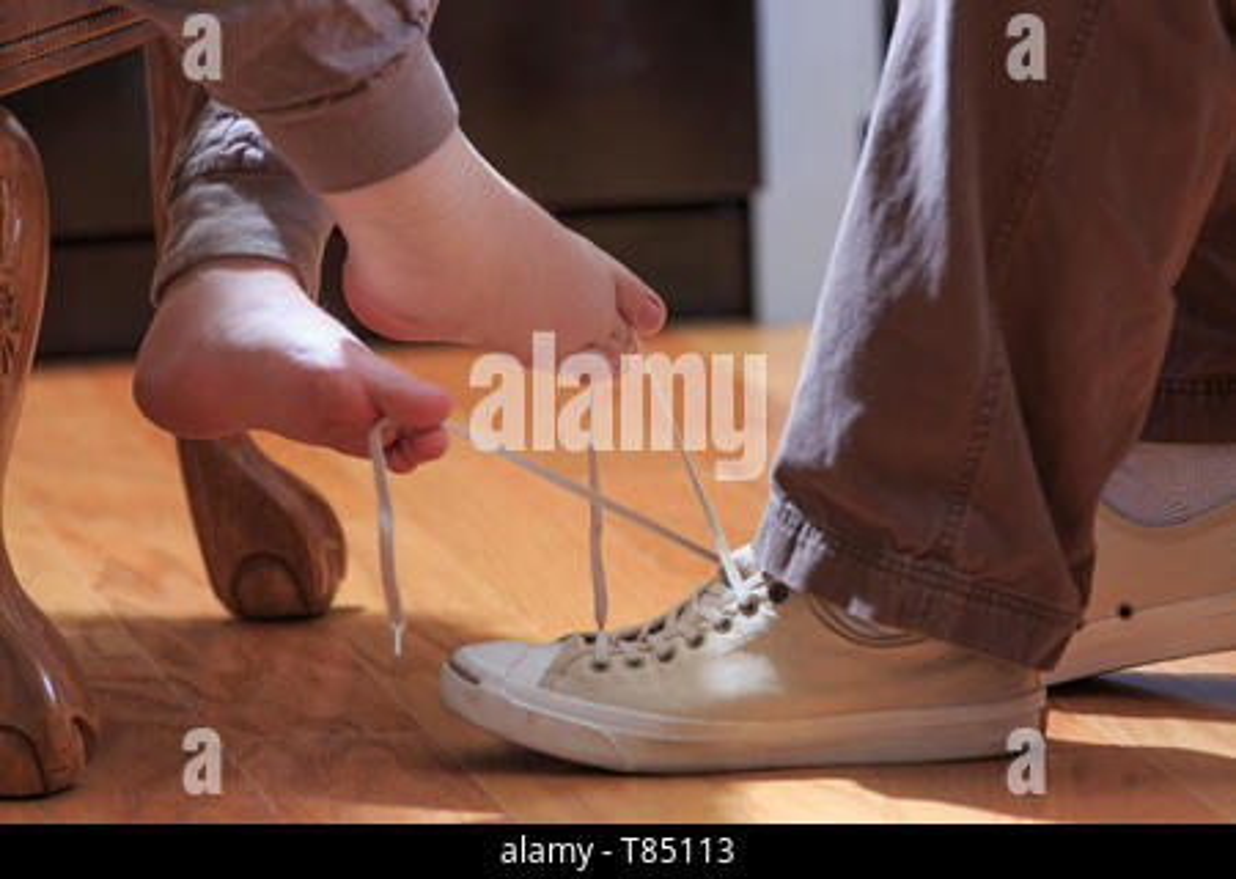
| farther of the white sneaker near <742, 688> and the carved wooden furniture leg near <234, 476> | The carved wooden furniture leg. |
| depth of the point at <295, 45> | 1.3 meters. |
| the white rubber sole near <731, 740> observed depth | 1.4 meters. |
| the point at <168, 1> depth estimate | 1.3 meters. |
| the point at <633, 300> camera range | 1.5 meters. |
